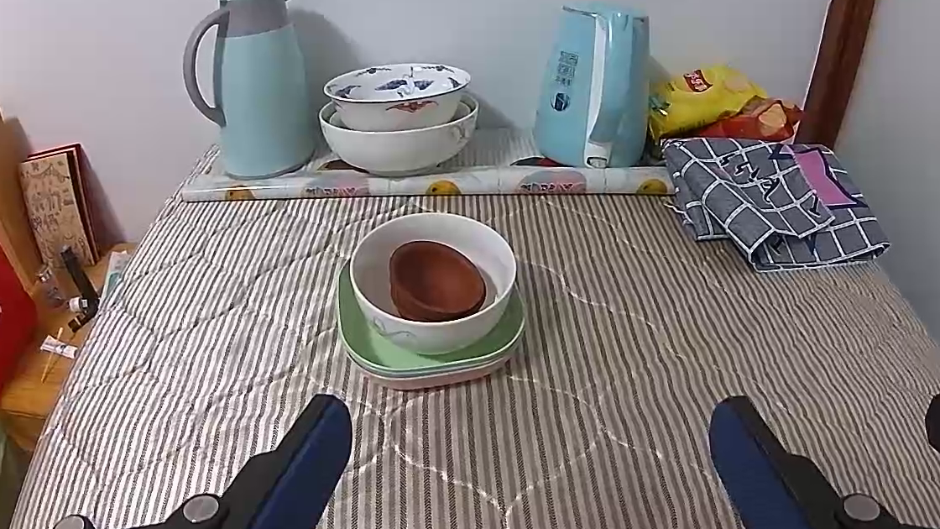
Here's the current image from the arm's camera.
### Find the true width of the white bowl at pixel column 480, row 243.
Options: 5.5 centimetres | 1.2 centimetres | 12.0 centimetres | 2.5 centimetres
12.0 centimetres

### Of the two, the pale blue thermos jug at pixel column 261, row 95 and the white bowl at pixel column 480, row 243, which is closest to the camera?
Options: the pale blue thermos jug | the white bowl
the white bowl

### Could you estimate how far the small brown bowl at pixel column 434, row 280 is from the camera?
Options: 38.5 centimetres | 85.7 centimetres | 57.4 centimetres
38.5 centimetres

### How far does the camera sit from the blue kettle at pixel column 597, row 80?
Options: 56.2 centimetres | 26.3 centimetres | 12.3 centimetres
56.2 centimetres

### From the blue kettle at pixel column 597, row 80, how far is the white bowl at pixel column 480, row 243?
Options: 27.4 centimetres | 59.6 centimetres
27.4 centimetres

